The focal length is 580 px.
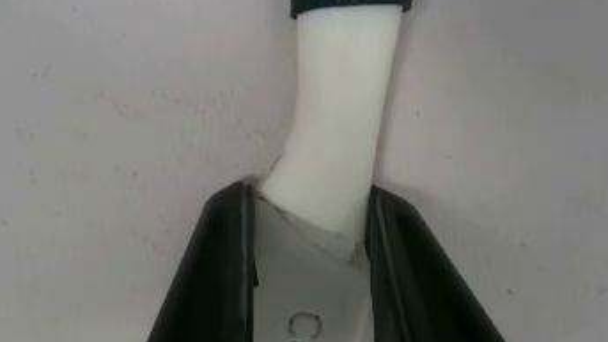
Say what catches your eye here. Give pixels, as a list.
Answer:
- knife (342, 84)

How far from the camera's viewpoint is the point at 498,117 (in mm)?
116

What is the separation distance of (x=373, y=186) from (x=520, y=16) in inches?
1.65

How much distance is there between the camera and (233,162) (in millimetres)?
111

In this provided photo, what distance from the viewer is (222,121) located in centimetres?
11.0

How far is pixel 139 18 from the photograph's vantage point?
0.106 m

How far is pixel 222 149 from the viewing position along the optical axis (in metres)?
0.111

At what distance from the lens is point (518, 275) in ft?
0.397

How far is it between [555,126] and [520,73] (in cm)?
1.3

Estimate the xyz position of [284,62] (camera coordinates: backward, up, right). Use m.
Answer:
(-0.110, 0.020, -0.004)

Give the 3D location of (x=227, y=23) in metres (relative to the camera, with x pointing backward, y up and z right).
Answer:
(-0.108, 0.027, -0.014)

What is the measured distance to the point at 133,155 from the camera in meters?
0.109

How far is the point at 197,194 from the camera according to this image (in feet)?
0.364

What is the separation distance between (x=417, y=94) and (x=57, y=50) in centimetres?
6.8
